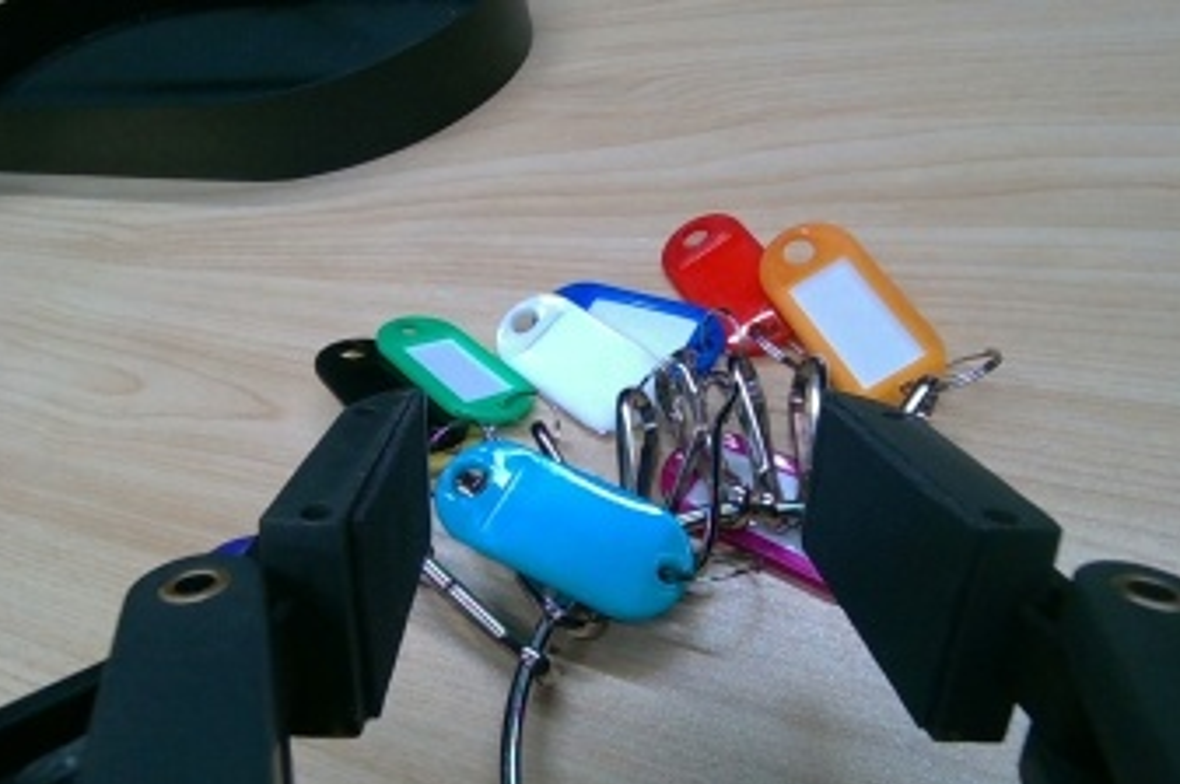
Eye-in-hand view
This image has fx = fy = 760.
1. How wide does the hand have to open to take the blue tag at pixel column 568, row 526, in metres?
Somewhere near 0.020 m.
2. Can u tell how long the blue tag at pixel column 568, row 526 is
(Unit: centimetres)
Around 4.8 cm long.
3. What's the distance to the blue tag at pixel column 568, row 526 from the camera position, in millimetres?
I'd estimate 132 mm.
